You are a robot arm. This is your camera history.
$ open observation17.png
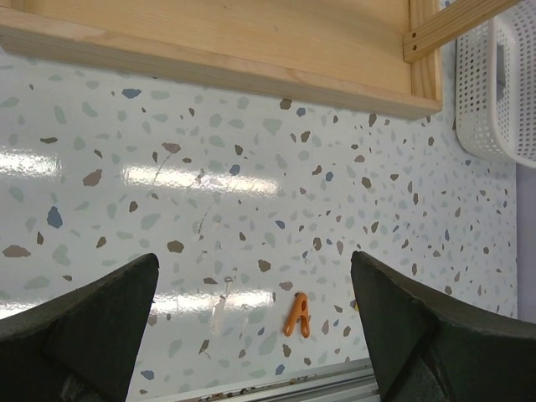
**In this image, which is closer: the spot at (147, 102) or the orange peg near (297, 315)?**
The closer one is the spot at (147, 102).

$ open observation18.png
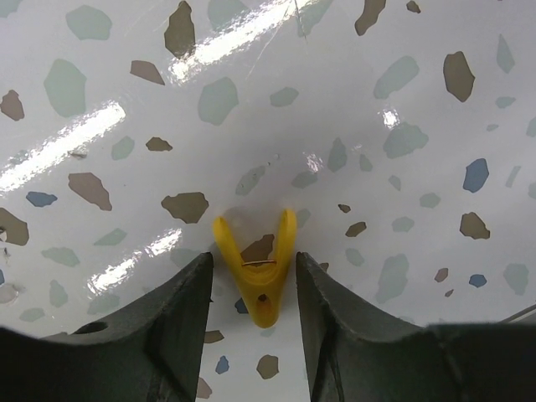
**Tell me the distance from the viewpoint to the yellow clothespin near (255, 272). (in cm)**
Its depth is about 15.1 cm.

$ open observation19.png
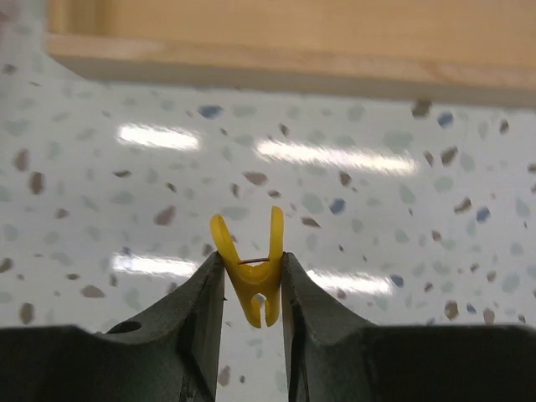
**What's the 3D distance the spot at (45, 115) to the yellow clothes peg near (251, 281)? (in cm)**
Somewhere around 26.2 cm.

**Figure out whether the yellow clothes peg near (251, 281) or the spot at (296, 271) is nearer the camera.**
The spot at (296, 271) is closer.

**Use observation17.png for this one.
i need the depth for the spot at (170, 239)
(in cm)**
It's roughly 37.2 cm from the lens.

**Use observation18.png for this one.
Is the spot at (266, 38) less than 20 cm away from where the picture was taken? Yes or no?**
Yes.

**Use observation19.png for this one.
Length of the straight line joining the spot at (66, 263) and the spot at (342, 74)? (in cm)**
roughly 28.8 cm

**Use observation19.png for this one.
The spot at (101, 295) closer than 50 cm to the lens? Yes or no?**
Yes.

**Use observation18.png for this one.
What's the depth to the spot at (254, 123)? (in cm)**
Around 13.5 cm.

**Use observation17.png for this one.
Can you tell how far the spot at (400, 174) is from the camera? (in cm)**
Maybe 54.2 cm.

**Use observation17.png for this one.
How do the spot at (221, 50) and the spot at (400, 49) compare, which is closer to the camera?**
Should be the spot at (221, 50).

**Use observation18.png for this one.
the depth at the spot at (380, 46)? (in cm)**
Estimated at 13.0 cm.

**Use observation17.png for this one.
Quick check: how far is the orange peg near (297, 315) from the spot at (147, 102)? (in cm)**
31.9 cm or so.

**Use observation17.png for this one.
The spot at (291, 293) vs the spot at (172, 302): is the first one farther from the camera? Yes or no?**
Yes.

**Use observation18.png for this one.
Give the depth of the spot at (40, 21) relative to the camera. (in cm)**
It's about 11.8 cm away.

